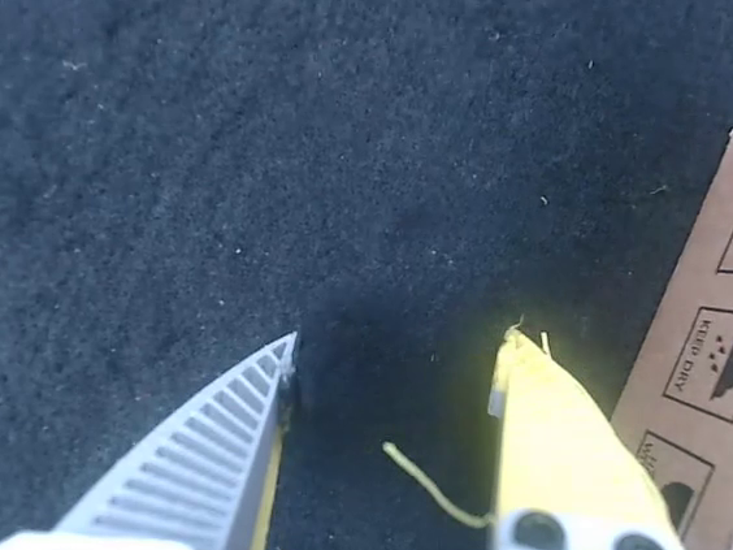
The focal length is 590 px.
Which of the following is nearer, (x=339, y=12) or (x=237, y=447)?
(x=237, y=447)

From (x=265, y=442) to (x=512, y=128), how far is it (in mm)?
94

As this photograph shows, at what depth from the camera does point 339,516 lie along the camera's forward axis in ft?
0.47

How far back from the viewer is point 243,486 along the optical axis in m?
0.09

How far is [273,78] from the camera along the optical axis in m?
0.14

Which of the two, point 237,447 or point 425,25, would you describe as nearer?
point 237,447

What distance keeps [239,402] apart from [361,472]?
0.171ft

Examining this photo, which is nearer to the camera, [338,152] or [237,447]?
[237,447]

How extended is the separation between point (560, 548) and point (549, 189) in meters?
0.09

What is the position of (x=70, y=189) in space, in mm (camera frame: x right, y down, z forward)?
(-65, -19, 131)

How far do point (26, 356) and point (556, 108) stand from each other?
0.14 metres

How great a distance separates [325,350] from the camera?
5.55 inches

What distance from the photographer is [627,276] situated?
150 mm

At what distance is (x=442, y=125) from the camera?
141 mm

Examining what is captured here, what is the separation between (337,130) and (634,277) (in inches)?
3.28

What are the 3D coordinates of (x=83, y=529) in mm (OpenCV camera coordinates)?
(-37, 33, 77)

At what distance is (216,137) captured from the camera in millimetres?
134

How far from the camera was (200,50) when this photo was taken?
0.13 m

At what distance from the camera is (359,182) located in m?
0.14

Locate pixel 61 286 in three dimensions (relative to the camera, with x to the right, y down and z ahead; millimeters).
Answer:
(-68, 3, 132)

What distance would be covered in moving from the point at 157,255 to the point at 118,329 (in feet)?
0.06
